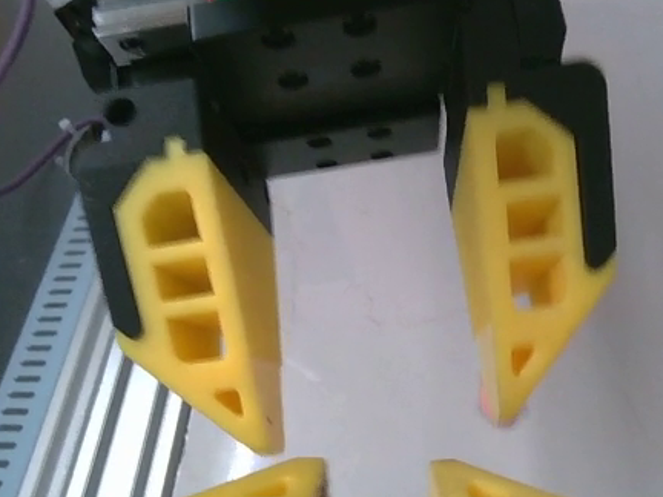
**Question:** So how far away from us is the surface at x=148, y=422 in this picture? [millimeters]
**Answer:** 364

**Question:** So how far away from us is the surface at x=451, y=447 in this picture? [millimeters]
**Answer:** 320

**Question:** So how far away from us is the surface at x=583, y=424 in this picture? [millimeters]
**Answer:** 313

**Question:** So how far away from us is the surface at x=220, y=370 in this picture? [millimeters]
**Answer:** 116

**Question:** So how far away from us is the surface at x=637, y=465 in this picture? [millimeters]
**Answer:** 296

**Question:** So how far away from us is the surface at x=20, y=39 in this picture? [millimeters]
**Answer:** 385

